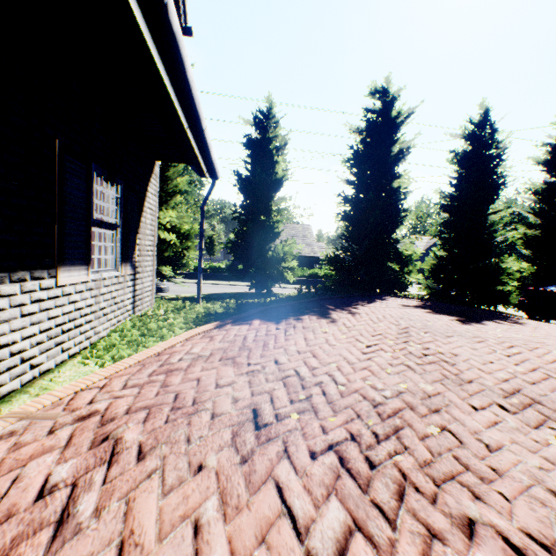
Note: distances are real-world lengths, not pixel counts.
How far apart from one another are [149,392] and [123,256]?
9.83ft

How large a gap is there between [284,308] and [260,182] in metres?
7.78

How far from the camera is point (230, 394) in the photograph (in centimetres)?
288

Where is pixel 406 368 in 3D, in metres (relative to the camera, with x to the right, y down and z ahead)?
(1.71, 1.20, 3.72)

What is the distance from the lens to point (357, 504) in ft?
5.57

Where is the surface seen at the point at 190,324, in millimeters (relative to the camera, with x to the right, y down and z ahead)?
(-1675, 890, 5397)

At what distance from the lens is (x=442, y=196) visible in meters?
15.3

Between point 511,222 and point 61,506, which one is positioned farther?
point 511,222

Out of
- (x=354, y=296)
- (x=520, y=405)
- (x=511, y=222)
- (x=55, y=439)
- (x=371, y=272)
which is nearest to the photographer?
(x=55, y=439)

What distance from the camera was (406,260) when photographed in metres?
12.9

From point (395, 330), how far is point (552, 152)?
59.1ft

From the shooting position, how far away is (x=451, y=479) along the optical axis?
6.30ft

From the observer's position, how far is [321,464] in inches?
78.9

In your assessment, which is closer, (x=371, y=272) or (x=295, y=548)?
(x=295, y=548)

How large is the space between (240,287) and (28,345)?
2356cm

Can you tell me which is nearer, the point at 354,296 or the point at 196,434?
the point at 196,434

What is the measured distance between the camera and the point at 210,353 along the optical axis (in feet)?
12.9

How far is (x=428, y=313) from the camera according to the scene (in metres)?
7.63

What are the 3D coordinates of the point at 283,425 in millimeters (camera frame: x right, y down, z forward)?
(51, 1276, 2428)

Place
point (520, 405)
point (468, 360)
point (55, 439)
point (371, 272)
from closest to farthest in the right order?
point (55, 439) → point (520, 405) → point (468, 360) → point (371, 272)

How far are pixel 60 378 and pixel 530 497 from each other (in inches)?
173

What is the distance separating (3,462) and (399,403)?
3230 mm

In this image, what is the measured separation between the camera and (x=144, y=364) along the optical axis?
11.5 ft
